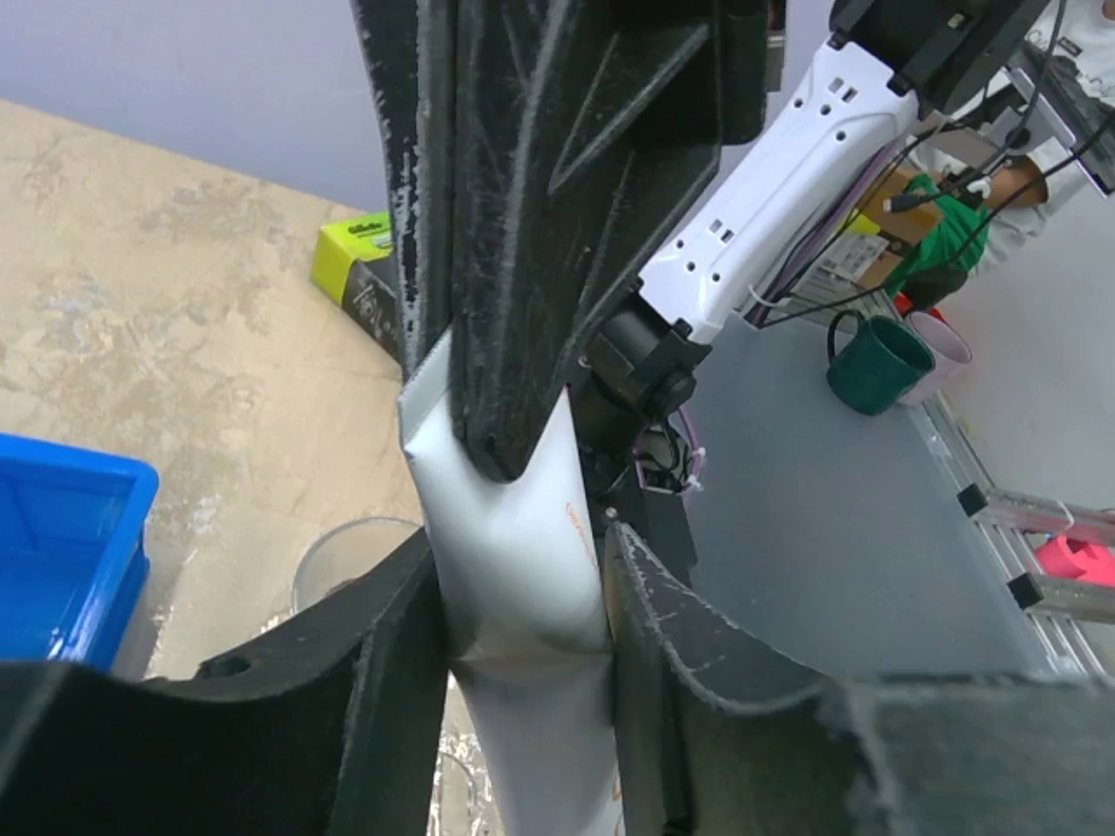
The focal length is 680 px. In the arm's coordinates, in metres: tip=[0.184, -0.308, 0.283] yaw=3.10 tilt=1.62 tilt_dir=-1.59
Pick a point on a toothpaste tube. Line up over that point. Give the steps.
Toothpaste tube: at (523, 505)
Spot straight below the gripper: below the image
Offset right in the image ≈ -0.015 m
Offset up in the image ≈ -0.027 m (as if seen from straight overhead; perspective puts the point's pixel above the landing spot)
Image right, in the arm's axes = (cos(yaw), sin(yaw)) = (cos(3.10), sin(3.10)) = (-0.999, 0.042)
Image up, in the arm's axes = (-sin(yaw), cos(yaw)) = (-0.042, -0.999)
Move = offset right × image right + offset up × image up = -0.015 × (-0.999, 0.042) + (-0.027) × (-0.042, -0.999) = (0.016, 0.026) m
Target = tip + move = (0.184, -0.308) + (0.016, 0.026) = (0.200, -0.282) m
Distance to move = √(0.016² + 0.026²) = 0.031 m
Already lined up (within 0.02 m)? 0.031 ≥ 0.02, so no
